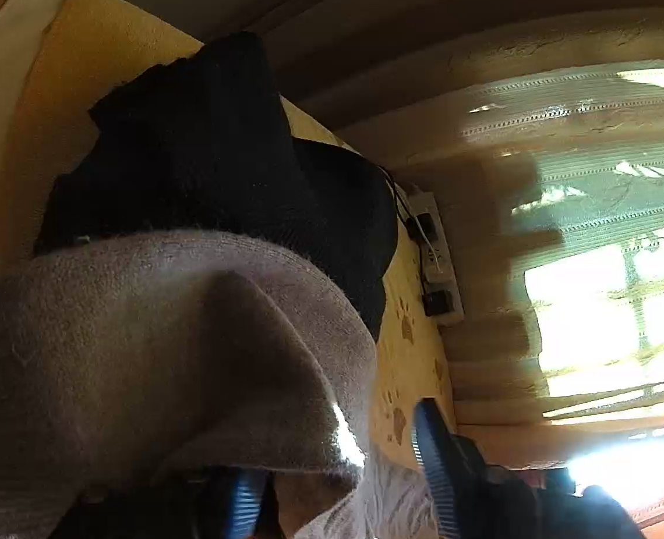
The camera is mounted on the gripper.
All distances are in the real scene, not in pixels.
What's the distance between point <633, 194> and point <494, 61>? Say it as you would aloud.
Thirty-three centimetres.
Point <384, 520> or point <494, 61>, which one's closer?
Point <384, 520>.
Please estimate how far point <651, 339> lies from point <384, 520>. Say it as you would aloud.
Fifty-one centimetres.
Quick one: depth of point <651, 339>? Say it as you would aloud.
Thirty-nine centimetres.
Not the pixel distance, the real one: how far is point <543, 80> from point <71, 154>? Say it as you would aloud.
Sixty-one centimetres.
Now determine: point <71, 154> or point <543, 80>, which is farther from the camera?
Point <543, 80>.
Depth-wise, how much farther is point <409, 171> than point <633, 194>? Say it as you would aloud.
Twenty centimetres.
